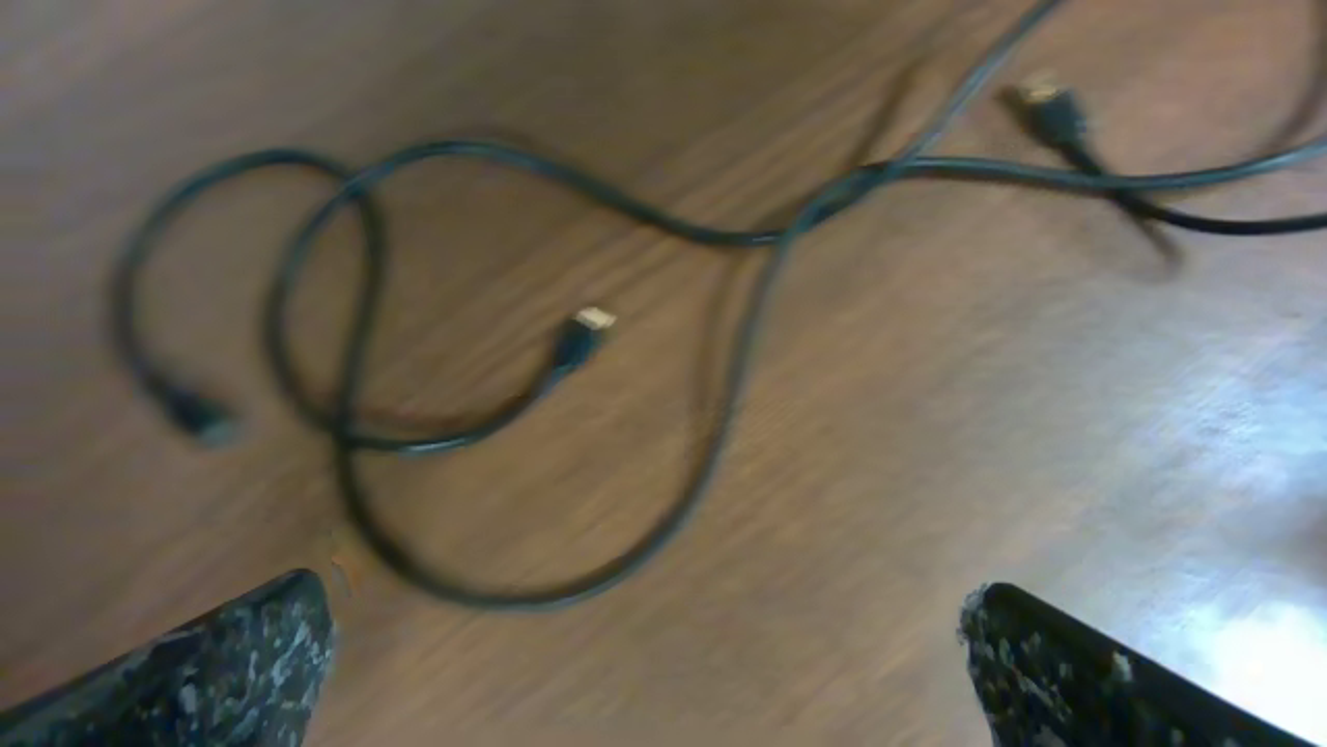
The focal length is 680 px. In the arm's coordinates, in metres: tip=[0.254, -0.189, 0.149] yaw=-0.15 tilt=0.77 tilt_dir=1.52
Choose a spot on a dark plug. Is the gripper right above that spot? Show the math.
Dark plug: at (202, 418)
Spot straight below the gripper: (701, 599)
Error right in the picture ≈ -0.204 m
Error up in the picture ≈ 0.067 m
Picture right, in the arm's axes = (cos(yaw), sin(yaw)) = (cos(-0.15), sin(-0.15)) = (0.989, -0.149)
Picture up, in the arm's axes = (-sin(yaw), cos(yaw)) = (0.149, 0.989)
Move = error right * picture right + error up * picture up = -0.204 * (0.989, -0.149) + 0.067 * (0.149, 0.989) = (-0.192, 0.097) m
Target = tip + move = (0.254, -0.189) + (-0.192, 0.097) = (0.062, -0.092) m
Distance to move = sqrt((-0.192)^2 + 0.097^2) = 0.215 m
Lined up (within 0.02 m)? 0.215 >= 0.02, so no
